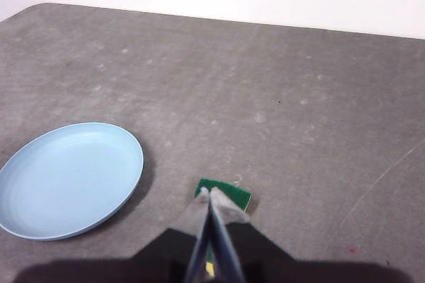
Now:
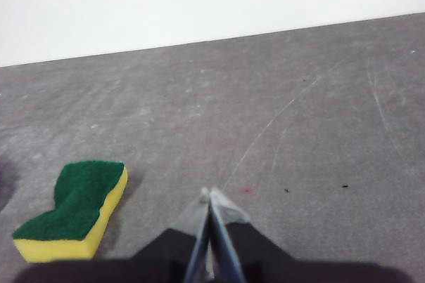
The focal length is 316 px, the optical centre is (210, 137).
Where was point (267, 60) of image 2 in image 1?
[391, 82]
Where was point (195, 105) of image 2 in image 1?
[310, 126]
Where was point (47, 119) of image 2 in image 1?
[172, 100]
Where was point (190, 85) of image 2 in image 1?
[306, 94]
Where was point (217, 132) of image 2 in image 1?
[329, 169]
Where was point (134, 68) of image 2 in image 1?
[249, 51]
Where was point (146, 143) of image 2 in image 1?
[261, 160]
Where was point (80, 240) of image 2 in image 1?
hidden
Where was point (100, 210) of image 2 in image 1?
hidden
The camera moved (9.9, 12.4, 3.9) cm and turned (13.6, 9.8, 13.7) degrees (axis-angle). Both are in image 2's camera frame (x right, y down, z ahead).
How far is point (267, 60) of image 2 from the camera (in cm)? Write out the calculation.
Same point in image 1: (391, 82)
Lens distortion: small
With the camera's turn undone = (391, 82) rotated by (-13.6, -9.8, -13.7) degrees = (314, 127)
Parallax in y = 127 - 60 = 67 px
Pixels from centre = 127 - 137 = -10 px
Depth = (focal length × move down - pixels from centre × move ahead) / parallax = (316 × 12.4 - (-10) × 3.9) / 67 = (3918.4 - (-39)) / 67 = 3957.4 / 67 = 59.1 cm
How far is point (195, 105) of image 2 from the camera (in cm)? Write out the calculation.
Same point in image 1: (310, 126)
Lens distortion: small
With the camera's turn undone = (310, 126) rotated by (-13.6, -9.8, -13.7) degrees = (258, 184)
Parallax in y = 184 - 105 = 79 px
Pixels from centre = 184 - 137 = 47 px
Depth = (focal length × move down - pixels from centre × move ahead) / parallax = (316 × 12.4 - 47 × 3.9) / 79 = (3918.4 - 183.3) / 79 = 3735.1 / 79 = 47.3 cm
